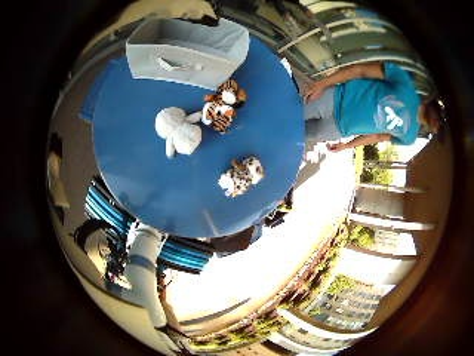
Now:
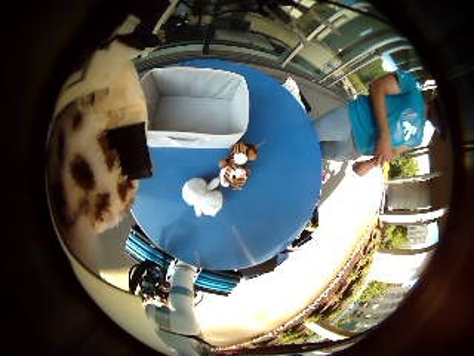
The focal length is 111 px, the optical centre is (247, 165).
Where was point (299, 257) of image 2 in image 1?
[271, 240]
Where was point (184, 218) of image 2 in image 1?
[152, 159]
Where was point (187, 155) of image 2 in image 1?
[170, 88]
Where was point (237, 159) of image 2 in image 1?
[225, 97]
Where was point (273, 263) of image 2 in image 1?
[248, 237]
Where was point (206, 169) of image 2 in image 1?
[188, 106]
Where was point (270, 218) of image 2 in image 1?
hidden
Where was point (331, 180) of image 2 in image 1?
[306, 168]
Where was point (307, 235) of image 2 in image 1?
[280, 216]
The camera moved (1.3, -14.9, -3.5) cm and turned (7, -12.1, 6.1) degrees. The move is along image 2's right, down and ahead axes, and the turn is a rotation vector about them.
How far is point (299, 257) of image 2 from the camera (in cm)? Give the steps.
Same point in image 1: (271, 240)
Lens distortion: too large to triangulate
Depth ≈ 180.7 cm
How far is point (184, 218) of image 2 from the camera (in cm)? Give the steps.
Same point in image 1: (152, 159)
Lens distortion: too large to triangulate
Depth ≈ 35.2 cm
